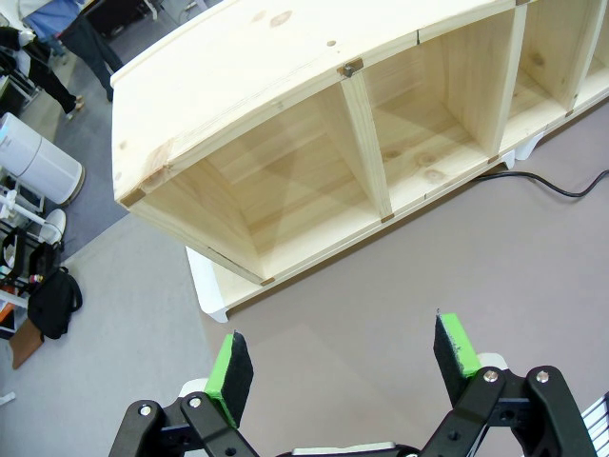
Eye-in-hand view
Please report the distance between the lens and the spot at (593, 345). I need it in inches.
13.9 in.
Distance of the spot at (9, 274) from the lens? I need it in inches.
64.7 in.
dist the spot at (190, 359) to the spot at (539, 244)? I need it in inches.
57.6 in.
